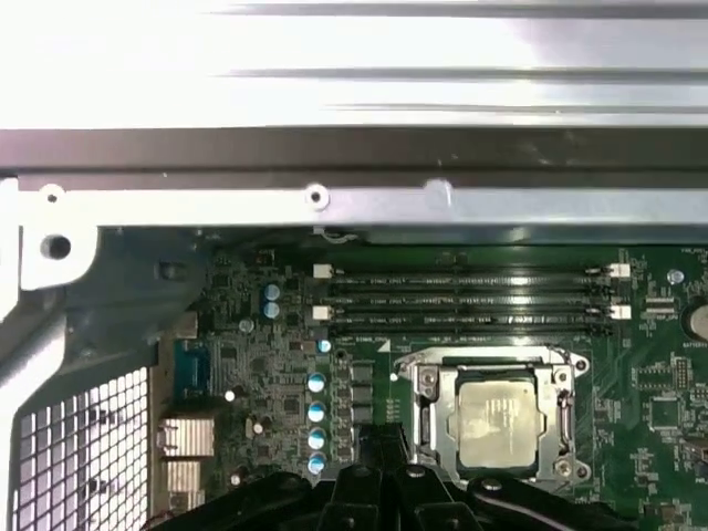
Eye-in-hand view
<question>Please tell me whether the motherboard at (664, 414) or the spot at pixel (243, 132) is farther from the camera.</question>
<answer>the motherboard at (664, 414)</answer>
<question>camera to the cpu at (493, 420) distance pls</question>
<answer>22.1 centimeters</answer>
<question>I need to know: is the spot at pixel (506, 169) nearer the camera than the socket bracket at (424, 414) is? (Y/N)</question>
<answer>Y</answer>
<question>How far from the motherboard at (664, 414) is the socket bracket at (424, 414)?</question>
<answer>12.8 centimeters</answer>
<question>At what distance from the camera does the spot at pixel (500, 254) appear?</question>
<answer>23.0 centimeters</answer>
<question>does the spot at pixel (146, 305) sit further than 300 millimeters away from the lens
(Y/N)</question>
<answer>N</answer>
